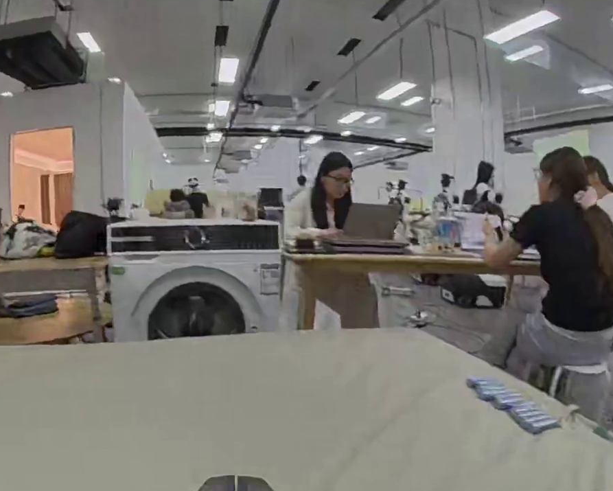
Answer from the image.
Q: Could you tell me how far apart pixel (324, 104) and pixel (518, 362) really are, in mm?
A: Roughly 7786 mm.
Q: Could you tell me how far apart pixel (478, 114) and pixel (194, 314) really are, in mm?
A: Roughly 6399 mm.
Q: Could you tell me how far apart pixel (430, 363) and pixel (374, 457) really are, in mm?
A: Roughly 396 mm.
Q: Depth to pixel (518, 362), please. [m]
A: It's roughly 1.434 m from the lens.
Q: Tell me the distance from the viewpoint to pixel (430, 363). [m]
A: Looks like 0.798 m.
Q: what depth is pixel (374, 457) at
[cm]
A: Roughly 44.4 cm.
